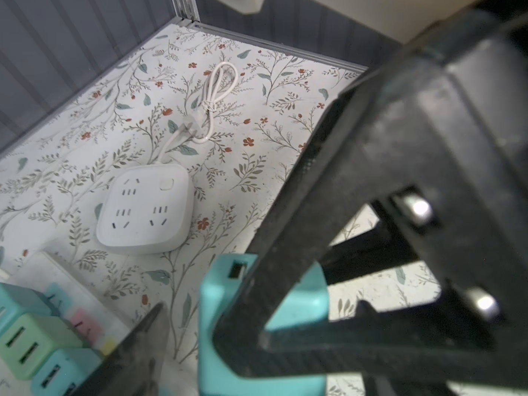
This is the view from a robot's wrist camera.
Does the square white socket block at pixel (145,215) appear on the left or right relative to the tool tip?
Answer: left
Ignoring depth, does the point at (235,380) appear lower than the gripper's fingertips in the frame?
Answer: yes
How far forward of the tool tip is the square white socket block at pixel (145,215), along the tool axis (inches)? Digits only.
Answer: 6.8
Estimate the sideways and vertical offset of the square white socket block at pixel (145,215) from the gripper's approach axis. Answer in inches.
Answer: left 5.0, down 3.1
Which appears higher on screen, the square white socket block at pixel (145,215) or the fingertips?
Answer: the square white socket block at pixel (145,215)
